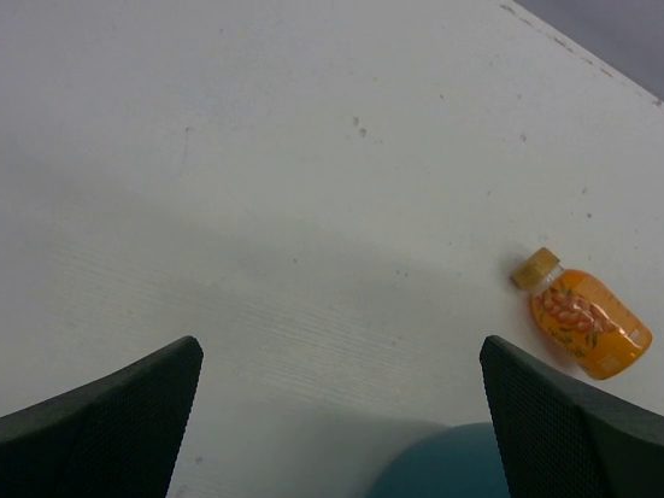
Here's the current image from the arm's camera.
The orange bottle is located 30.3 cm from the end effector's fingertips.
